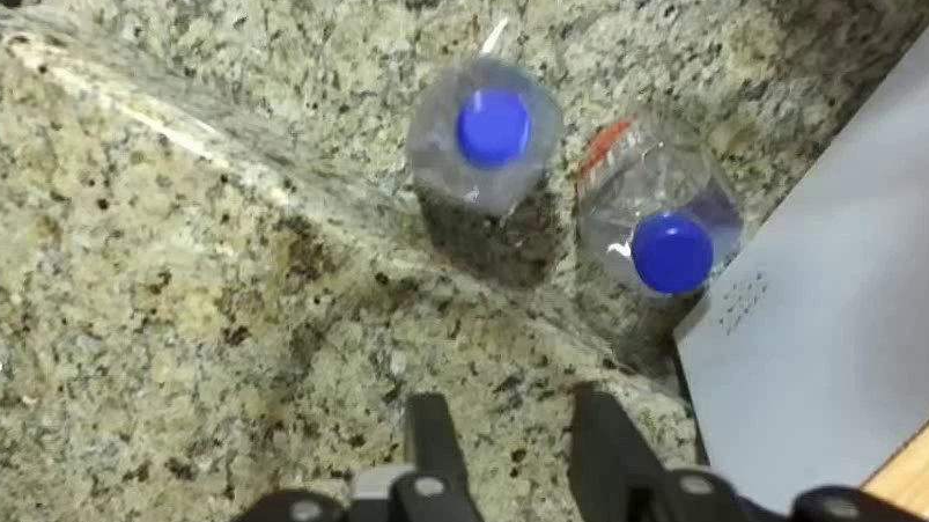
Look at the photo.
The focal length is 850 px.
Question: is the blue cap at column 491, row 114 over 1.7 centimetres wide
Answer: Yep.

